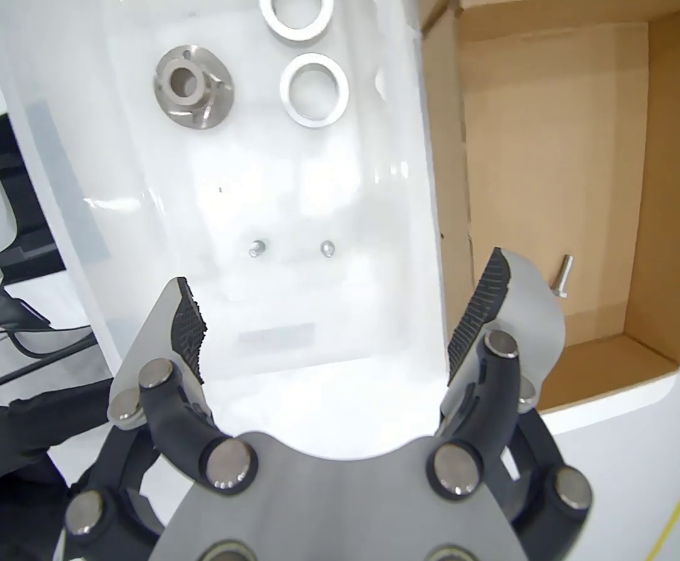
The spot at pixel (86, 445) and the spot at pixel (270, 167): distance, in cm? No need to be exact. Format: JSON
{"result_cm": 155}
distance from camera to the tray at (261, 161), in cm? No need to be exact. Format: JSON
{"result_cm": 24}
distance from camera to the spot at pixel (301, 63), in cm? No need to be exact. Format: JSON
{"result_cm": 20}
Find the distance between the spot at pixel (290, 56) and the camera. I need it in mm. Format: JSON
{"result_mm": 207}
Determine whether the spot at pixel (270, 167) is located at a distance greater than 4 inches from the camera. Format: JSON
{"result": true}
